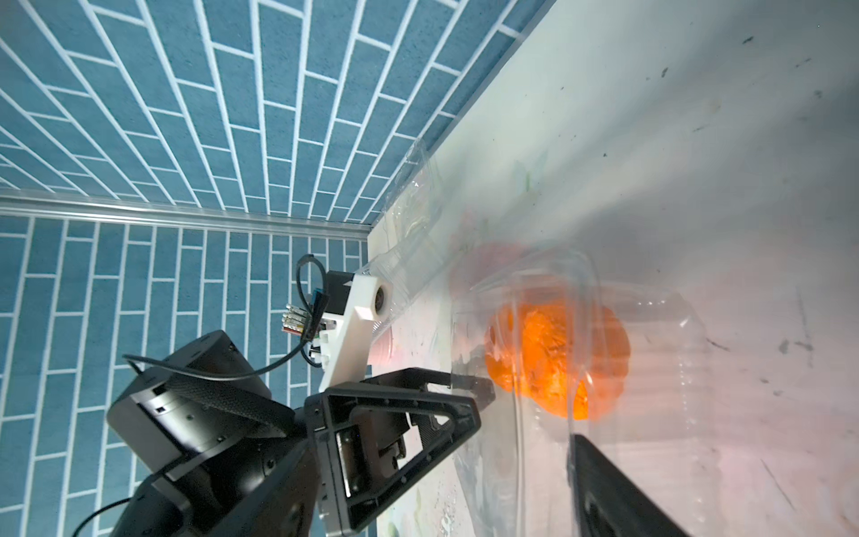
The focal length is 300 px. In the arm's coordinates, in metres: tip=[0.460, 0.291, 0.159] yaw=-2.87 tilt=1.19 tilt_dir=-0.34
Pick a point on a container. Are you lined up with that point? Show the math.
Container: pixel (645, 381)
Where the gripper would land if it went straight down: (683, 395)
Gap right in the image ≈ -0.018 m
Gap up in the image ≈ 0.003 m
Image right, in the arm's axes = (cos(yaw), sin(yaw)) = (cos(-2.87), sin(-2.87)) = (-0.963, -0.268)
Image up, in the arm's axes = (-sin(yaw), cos(yaw)) = (0.268, -0.963)
Move = gap right × image right + gap up × image up = -0.018 × (-0.963, -0.268) + 0.003 × (0.268, -0.963) = (0.018, 0.002) m
Goal = tip + move = (0.460, 0.291) + (0.018, 0.002) = (0.478, 0.293) m
Distance to move = √(0.018² + 0.002²) = 0.018 m
Lined up (within 0.02 m)? 0.018 < 0.02, so yes
